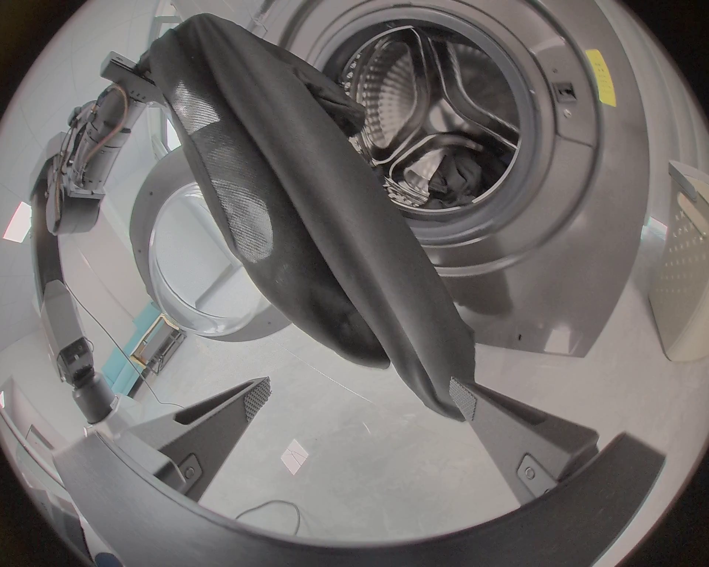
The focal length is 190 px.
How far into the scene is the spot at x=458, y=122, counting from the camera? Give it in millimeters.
Depth: 325 millimeters.
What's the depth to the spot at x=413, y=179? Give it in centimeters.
The depth is 50.8 centimeters.
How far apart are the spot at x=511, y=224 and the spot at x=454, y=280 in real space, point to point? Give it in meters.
I get 0.141 meters.
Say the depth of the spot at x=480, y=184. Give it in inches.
Maybe 10.3 inches.
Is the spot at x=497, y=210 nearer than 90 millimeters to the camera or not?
No.
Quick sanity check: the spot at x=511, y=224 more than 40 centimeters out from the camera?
No.
